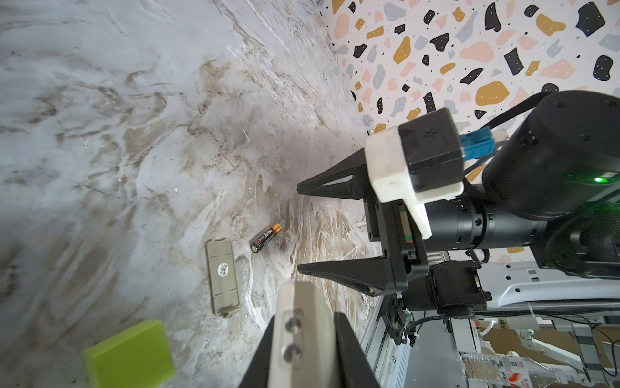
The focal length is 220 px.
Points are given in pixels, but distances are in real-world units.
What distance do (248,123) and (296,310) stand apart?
24.5 cm

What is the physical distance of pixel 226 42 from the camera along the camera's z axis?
283 mm

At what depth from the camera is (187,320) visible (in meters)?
0.161

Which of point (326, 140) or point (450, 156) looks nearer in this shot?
point (450, 156)

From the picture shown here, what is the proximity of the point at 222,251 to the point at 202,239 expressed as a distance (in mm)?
21

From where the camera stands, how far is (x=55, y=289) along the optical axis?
118 mm

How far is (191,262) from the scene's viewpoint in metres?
0.174

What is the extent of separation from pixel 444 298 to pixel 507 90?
0.519 meters

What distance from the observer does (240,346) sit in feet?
0.607

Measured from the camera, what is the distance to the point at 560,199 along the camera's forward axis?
0.134 meters

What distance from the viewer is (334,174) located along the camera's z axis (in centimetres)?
21.1

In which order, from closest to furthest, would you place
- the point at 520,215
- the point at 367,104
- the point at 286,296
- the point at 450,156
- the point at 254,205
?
the point at 286,296 < the point at 450,156 < the point at 520,215 < the point at 254,205 < the point at 367,104

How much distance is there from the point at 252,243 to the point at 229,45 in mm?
245

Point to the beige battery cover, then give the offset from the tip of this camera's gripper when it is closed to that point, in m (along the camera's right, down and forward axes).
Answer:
[223, 277], offset (-0.070, 0.009, 0.095)

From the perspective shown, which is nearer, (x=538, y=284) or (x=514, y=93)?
(x=538, y=284)

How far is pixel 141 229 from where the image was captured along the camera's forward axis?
0.155m

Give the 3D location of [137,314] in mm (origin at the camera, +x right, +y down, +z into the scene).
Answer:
(-108, 66, 141)

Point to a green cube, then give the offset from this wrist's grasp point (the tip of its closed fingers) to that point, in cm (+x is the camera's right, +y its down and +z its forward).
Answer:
(129, 352), offset (-8.9, 2.0, 1.7)

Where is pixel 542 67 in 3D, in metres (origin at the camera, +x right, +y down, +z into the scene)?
(0.548, -0.295, 0.505)
